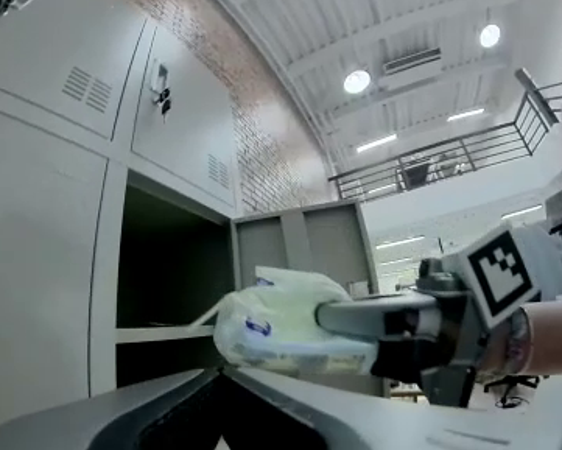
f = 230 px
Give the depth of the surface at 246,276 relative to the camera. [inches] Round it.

18 inches.

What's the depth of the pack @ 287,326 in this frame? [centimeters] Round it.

21 centimeters.

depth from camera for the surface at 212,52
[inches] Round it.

72 inches.

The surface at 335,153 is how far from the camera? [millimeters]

6236 millimeters.

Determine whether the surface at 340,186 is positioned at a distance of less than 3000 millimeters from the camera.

No.

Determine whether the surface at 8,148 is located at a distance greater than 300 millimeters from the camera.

No.

